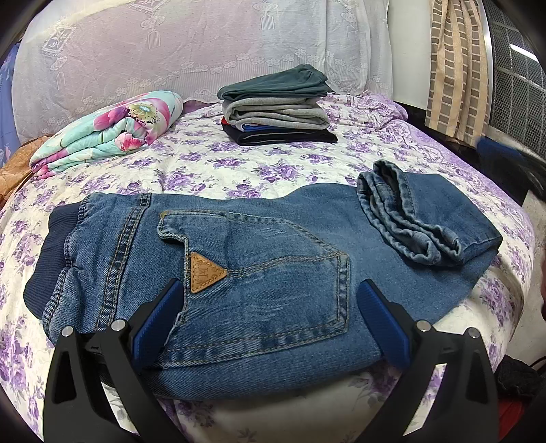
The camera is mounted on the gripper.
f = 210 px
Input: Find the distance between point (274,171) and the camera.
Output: The depth is 29.8 cm.
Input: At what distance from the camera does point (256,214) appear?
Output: 15.9 cm, roughly.
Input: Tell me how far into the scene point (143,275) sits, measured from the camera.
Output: The camera is 9.6 cm from point (143,275).
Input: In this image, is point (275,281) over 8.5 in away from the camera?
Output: no
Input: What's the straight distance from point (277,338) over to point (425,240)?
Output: It comes to 12.1 cm.
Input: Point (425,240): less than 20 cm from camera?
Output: yes
